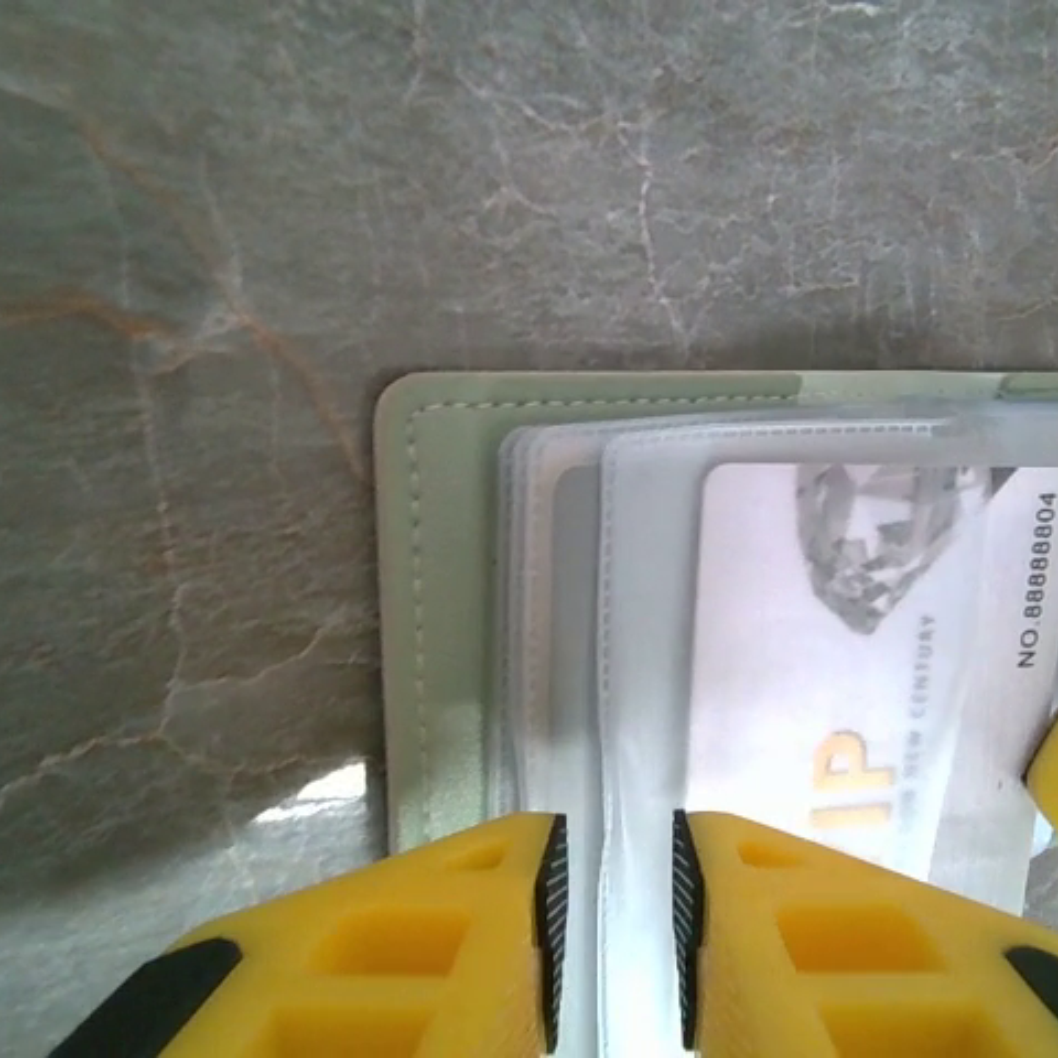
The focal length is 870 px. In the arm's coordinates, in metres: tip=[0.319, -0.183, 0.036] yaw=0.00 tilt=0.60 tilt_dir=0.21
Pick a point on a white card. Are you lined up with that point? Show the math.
White card: pixel (862, 640)
Going straight down, the gripper lands at: (538, 770)
Offset right in the image ≈ 0.046 m
Offset up in the image ≈ 0.008 m
Image right, in the arm's axes = (cos(yaw), sin(yaw)) = (cos(0.00), sin(0.00)) = (1.000, 0.000)
Image up, in the arm's axes = (-sin(yaw), cos(yaw)) = (0.000, 1.000)
Move = offset right × image right + offset up × image up = 0.046 × (1.000, 0.000) + 0.008 × (0.000, 1.000) = (0.046, 0.008) m
New position = tip + move = (0.319, -0.183) + (0.046, 0.008) = (0.365, -0.175) m
Length of the move = √(0.046² + 0.008²) = 0.047 m
Lined up (within 0.02 m)? 0.047 ≥ 0.02, so no
